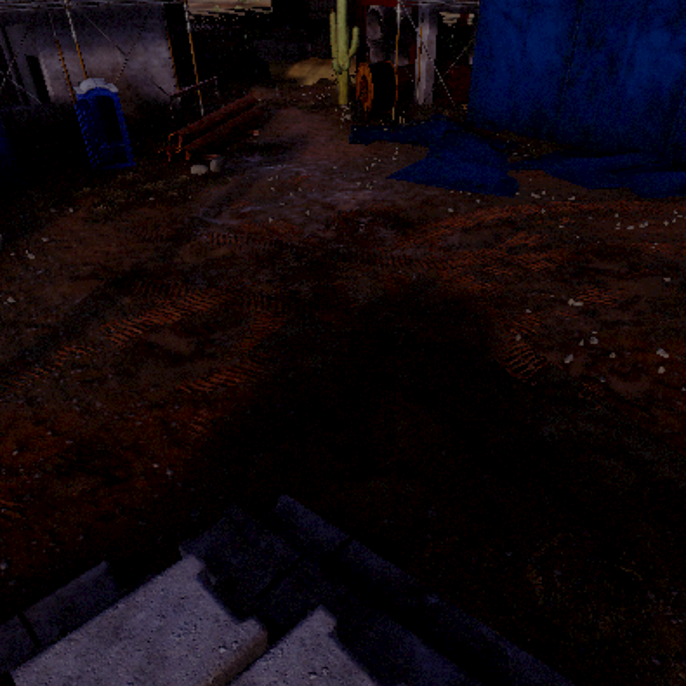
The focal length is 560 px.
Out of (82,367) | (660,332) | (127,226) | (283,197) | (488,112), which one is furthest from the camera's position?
(488,112)

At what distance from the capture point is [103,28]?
68.4ft

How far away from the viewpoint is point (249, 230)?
48.7ft

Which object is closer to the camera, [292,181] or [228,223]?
[228,223]

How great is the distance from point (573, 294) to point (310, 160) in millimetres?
11579

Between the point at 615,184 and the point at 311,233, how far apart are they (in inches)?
358

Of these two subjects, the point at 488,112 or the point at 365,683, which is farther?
the point at 488,112

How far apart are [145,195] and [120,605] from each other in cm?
1627

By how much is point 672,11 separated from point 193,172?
1512 cm

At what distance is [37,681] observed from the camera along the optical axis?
2.04 m

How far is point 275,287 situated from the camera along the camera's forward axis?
12.0 m

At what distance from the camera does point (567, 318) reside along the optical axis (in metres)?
10.5

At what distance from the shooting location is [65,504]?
6788 mm

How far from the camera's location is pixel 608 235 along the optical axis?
13959 millimetres

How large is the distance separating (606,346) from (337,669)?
29.5ft

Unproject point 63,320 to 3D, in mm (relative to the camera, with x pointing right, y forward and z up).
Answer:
(-5280, 10803, 350)

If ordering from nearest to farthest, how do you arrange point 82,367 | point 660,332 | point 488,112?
1. point 82,367
2. point 660,332
3. point 488,112

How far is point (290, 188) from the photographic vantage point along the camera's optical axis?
17.7 m

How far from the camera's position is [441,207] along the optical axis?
16.1 m

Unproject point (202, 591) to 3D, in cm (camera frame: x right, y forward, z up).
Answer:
(-63, 237, -112)

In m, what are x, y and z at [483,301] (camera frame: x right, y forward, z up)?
(2.82, 11.28, 0.76)

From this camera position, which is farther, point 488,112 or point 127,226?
point 488,112

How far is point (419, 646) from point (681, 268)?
1168 cm
